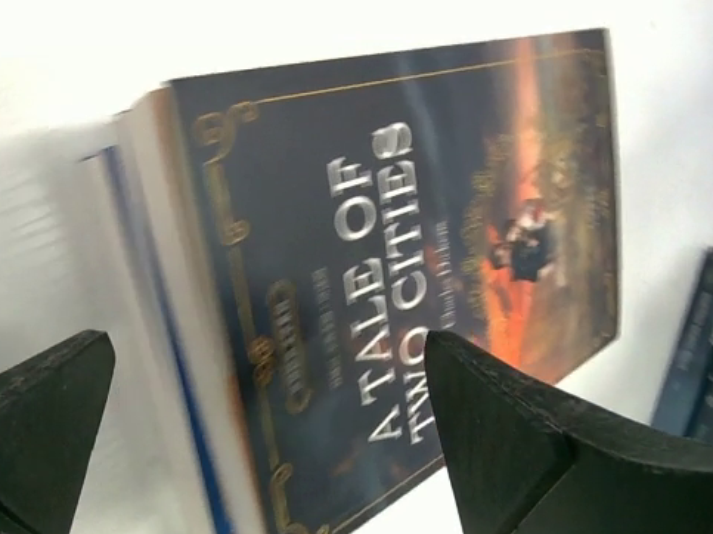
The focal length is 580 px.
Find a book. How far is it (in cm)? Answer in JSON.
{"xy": [346, 207], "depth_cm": 16.5}
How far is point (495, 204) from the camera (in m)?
0.206
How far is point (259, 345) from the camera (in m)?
0.154
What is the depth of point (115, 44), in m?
0.188
